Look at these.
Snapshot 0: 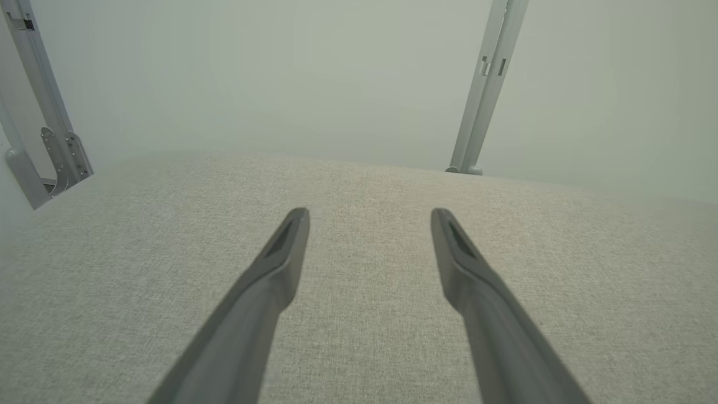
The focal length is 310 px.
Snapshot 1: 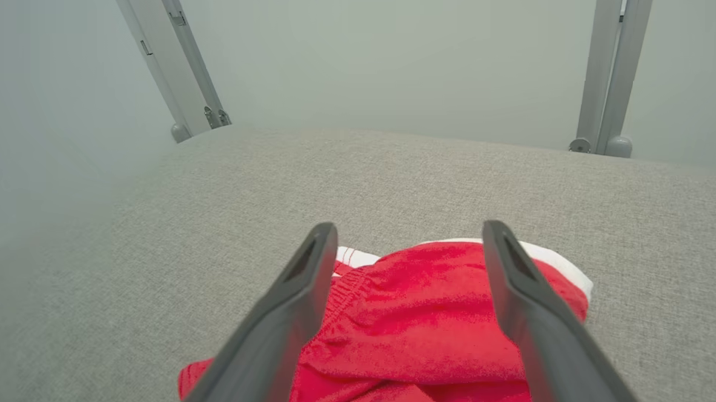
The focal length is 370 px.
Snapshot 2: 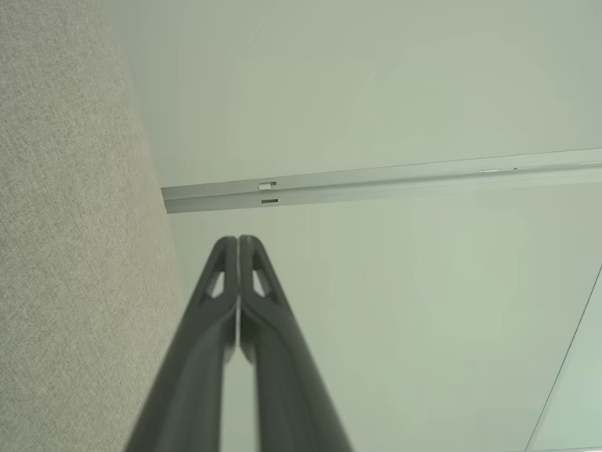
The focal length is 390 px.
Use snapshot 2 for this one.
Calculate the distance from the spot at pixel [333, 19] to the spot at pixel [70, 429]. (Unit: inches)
Approx. 23.8 in
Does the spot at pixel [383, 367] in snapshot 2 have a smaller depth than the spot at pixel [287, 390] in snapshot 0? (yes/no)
No
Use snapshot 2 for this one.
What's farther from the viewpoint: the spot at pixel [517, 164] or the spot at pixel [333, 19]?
The spot at pixel [517, 164]
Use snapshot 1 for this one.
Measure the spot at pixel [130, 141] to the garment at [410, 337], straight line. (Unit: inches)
Approx. 33.8 in
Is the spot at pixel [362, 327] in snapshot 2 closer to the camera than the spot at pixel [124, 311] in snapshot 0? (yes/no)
No
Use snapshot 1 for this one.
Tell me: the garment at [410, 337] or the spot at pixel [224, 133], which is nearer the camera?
The garment at [410, 337]
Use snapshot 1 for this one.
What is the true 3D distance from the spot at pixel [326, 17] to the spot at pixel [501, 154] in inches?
Approx. 19.2 in
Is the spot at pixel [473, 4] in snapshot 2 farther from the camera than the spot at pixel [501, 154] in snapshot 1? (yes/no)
Yes
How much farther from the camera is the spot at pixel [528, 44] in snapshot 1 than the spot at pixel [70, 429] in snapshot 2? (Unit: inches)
12.8 in
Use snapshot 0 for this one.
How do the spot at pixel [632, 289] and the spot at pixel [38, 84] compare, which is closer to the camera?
The spot at pixel [632, 289]
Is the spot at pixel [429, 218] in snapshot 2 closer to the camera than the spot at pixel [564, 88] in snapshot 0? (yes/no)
No
